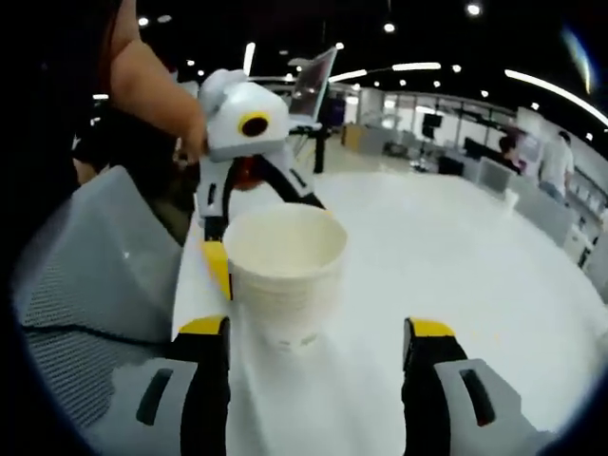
Weighing the laptop at 313,85 against point 425,142 for camera distance, the nearer is the laptop at 313,85.
Weighing point 274,164 against point 326,223 for camera distance, the nearer is point 326,223.
Weighing point 438,204 against point 424,242 for camera distance, the nearer is point 424,242.
